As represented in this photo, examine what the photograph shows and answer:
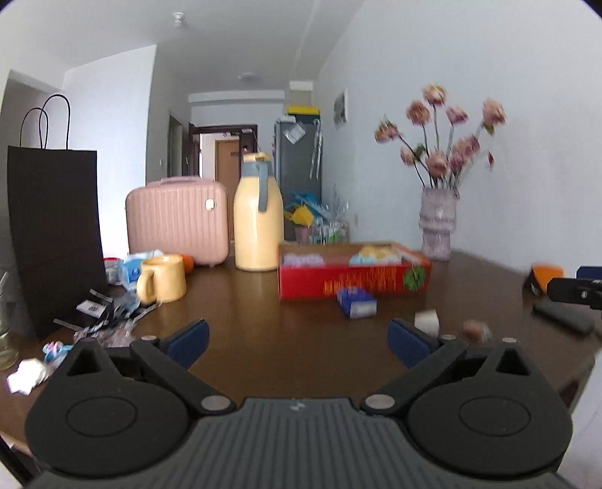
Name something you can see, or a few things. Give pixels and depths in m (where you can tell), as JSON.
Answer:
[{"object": "pink case", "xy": [178, 220], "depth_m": 0.722}, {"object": "black paper bag", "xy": [53, 237]}, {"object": "yellow mug", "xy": [163, 278], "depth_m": 0.513}, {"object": "yellow jug", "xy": [259, 214], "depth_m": 0.718}, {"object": "red cardboard box", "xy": [354, 280], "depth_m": 0.551}, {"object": "dark wooden table", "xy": [263, 339], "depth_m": 0.406}]

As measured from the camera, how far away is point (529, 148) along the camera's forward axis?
0.613 m

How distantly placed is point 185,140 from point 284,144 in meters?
1.958

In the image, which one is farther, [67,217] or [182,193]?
[182,193]

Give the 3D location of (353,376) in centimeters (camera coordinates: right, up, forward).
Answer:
(6.5, -15.3, 31.4)

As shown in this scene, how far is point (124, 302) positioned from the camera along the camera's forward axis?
44.1cm

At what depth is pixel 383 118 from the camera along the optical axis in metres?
1.635

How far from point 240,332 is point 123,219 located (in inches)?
112.40

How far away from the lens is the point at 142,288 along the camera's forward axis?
461mm

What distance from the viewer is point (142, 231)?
0.703 metres

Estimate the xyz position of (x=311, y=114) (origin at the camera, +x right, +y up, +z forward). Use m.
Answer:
(0.150, 1.739, 3.291)

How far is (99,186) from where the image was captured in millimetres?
2451

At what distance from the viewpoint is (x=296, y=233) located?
3.297m

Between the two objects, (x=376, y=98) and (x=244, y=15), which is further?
(x=244, y=15)

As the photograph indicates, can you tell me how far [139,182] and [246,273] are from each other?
2.527 meters

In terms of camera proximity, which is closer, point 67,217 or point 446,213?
point 67,217

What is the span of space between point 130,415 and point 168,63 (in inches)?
157.66

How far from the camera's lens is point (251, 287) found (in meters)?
0.625
